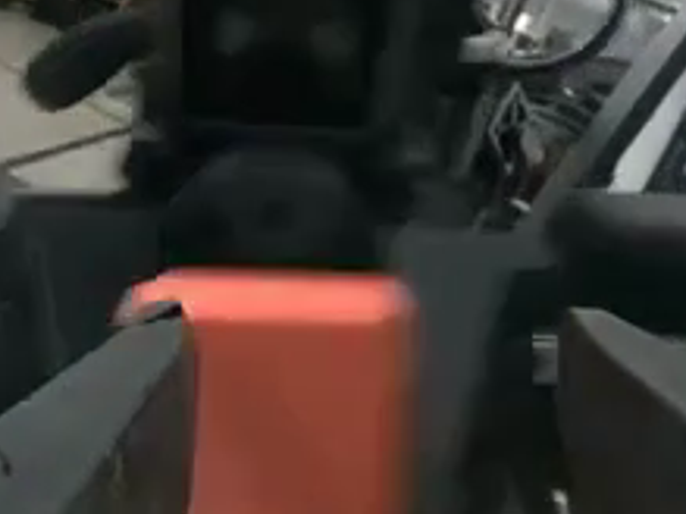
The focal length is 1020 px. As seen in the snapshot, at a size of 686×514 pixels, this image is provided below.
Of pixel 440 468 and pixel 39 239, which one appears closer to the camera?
pixel 440 468

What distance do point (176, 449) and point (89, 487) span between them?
2.5 centimetres

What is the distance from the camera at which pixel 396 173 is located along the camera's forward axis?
0.647 ft

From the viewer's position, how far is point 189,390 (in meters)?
0.098

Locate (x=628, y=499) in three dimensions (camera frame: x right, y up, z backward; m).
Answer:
(0.025, -0.021, -0.092)

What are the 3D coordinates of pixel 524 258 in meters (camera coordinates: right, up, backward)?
(0.031, 0.000, -0.175)

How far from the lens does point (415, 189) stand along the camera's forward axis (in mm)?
201

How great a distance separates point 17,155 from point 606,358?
4386 mm

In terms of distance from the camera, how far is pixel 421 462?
14.0 cm

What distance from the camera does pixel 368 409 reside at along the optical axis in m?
0.124

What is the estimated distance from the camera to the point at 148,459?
0.269 ft

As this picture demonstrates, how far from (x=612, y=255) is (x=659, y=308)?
14mm

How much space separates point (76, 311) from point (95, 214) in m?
0.022

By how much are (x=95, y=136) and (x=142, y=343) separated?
505.0 cm

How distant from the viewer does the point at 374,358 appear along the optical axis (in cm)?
12.3

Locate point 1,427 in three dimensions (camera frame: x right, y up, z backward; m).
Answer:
(-0.025, -0.013, -0.075)

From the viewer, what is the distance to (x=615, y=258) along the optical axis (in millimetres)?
178

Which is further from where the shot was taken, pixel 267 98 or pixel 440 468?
pixel 267 98

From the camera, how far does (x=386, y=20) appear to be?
0.583ft

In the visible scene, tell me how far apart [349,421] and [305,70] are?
8.2cm
